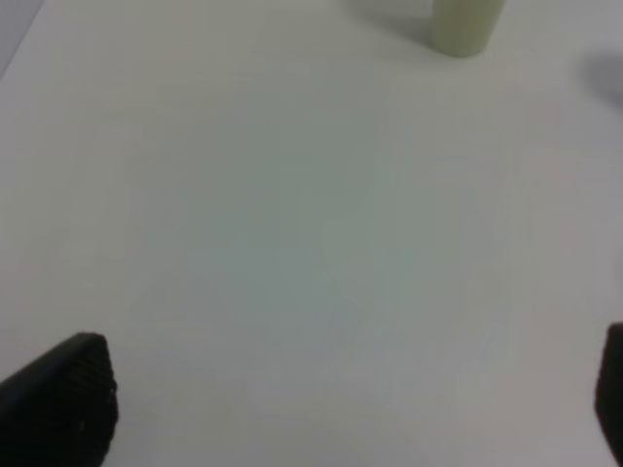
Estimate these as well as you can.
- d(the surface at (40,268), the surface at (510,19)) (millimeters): 428
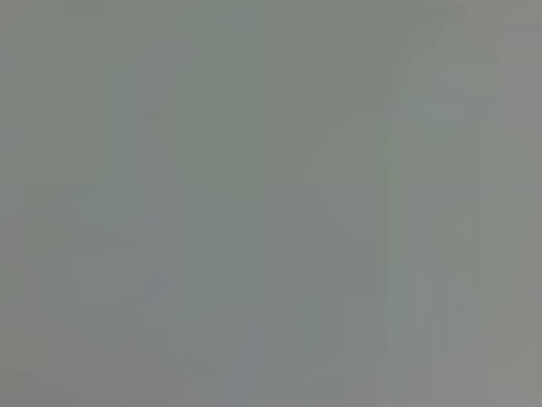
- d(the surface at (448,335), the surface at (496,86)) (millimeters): 101
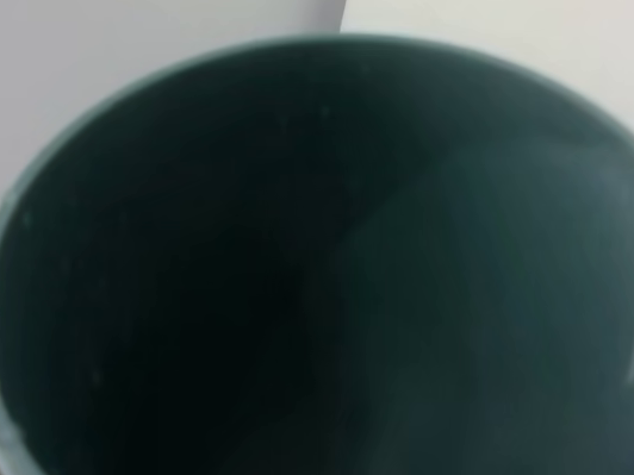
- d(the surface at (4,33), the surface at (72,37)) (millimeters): 32
